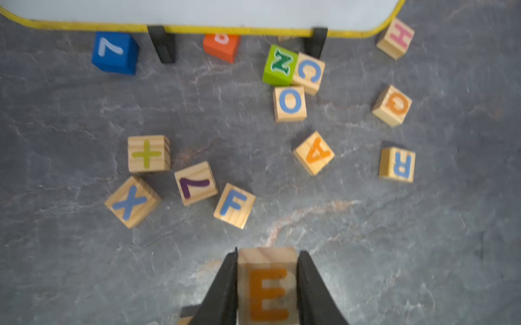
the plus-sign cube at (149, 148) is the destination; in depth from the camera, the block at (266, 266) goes farther
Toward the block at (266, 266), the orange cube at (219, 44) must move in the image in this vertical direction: down.
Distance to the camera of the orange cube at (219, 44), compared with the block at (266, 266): farther.
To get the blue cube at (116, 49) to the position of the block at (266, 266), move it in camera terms 13 cm right, 14 cm down and 9 cm back.
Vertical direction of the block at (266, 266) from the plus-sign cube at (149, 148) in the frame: down
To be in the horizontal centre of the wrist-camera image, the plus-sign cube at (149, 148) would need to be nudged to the right.
